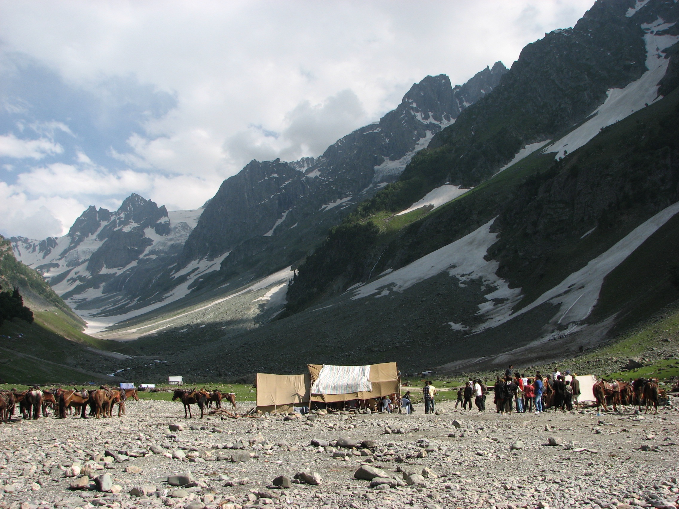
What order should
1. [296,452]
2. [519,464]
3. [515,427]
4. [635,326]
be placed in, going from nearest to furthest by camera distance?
[519,464], [296,452], [515,427], [635,326]

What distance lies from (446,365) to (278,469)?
4881 cm

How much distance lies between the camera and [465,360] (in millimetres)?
58812

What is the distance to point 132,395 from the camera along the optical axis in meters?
40.1

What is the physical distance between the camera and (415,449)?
15.9 meters

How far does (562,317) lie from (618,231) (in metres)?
25.9

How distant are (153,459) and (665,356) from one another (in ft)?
130

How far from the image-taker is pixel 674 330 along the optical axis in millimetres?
42031

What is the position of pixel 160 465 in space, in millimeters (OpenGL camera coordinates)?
(-5364, -6351, -14039)

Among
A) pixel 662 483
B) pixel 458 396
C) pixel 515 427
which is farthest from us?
pixel 458 396

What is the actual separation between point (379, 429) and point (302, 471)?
1035 centimetres

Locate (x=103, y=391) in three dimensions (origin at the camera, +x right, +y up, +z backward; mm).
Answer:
(-13868, -8044, -27438)

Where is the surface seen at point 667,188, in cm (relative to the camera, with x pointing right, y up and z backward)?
(5307, 1075, -7556)

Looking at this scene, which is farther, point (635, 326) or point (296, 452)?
point (635, 326)

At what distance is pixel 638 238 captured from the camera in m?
68.4

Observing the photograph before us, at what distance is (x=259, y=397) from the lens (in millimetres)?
30609

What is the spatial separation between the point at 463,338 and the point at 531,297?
13.1 metres

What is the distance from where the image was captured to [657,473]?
1190 centimetres

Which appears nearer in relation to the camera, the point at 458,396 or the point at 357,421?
the point at 357,421

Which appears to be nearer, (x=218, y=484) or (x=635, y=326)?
(x=218, y=484)

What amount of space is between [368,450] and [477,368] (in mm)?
40782

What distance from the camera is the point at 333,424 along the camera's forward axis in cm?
2394

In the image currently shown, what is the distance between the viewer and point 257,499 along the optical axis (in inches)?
408
